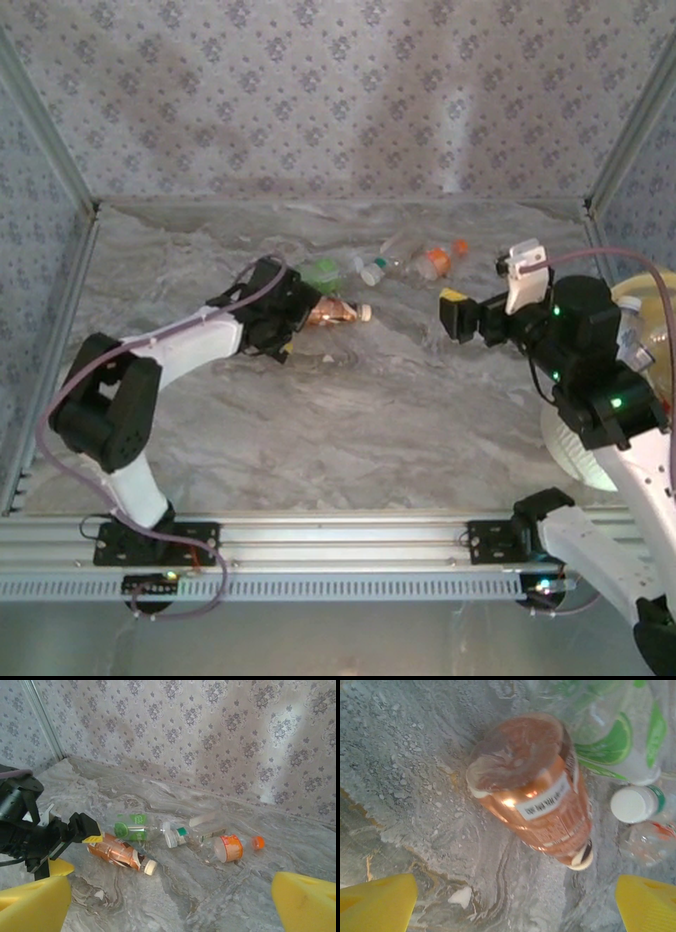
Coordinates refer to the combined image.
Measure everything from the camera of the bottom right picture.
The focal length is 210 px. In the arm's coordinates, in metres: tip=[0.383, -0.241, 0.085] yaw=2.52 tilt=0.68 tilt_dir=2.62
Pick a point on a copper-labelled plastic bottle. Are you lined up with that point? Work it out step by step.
Copper-labelled plastic bottle: at (534, 795)
Where the gripper would land if lowered straight down: (453, 829)
Error right in the picture ≈ 0.016 m
Error up in the picture ≈ 0.037 m
Picture right, in the arm's axes = (cos(yaw), sin(yaw)) = (cos(2.52), sin(2.52)) = (-0.813, 0.582)
Picture up, in the arm's axes = (-sin(yaw), cos(yaw)) = (-0.582, -0.813)
Move = error right × picture right + error up × picture up = 0.016 × (-0.813, 0.582) + 0.037 × (-0.582, -0.813) = (-0.035, -0.021) m
Goal = tip + move = (0.383, -0.241) + (-0.035, -0.021) = (0.348, -0.262) m
Distance to move = √((-0.035)² + (-0.021)²) = 0.041 m
Lined up (within 0.02 m)? 0.041 ≥ 0.02, so no
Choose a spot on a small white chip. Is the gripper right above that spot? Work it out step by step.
Small white chip: at (460, 896)
Where the gripper would land if lowered straight down: (453, 829)
Error right in the picture ≈ -0.001 m
Error up in the picture ≈ -0.061 m
Picture right, in the arm's axes = (cos(yaw), sin(yaw)) = (cos(2.52), sin(2.52)) = (-0.813, 0.582)
Picture up, in the arm's axes = (-sin(yaw), cos(yaw)) = (-0.582, -0.813)
Move = error right × picture right + error up × picture up = -0.001 × (-0.813, 0.582) + (-0.061) × (-0.582, -0.813) = (0.036, 0.049) m
Goal = tip + move = (0.383, -0.241) + (0.036, 0.049) = (0.419, -0.192) m
Distance to move = √(0.036² + 0.049²) = 0.061 m
Lined up (within 0.02 m)? 0.061 ≥ 0.02, so no
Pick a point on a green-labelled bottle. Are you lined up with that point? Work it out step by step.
Green-labelled bottle: at (613, 738)
Where the gripper would land if lowered straight down: (453, 829)
Error right in the picture ≈ 0.083 m
Error up in the picture ≈ 0.059 m
Picture right, in the arm's axes = (cos(yaw), sin(yaw)) = (cos(2.52), sin(2.52)) = (-0.813, 0.582)
Picture up, in the arm's axes = (-sin(yaw), cos(yaw)) = (-0.582, -0.813)
Move = error right × picture right + error up × picture up = 0.083 × (-0.813, 0.582) + 0.059 × (-0.582, -0.813) = (-0.102, 0.000) m
Goal = tip + move = (0.383, -0.241) + (-0.102, 0.000) = (0.281, -0.241) m
Distance to move = √((-0.102)² + 0.000²) = 0.102 m
Lined up (within 0.02 m)? 0.102 ≥ 0.02, so no
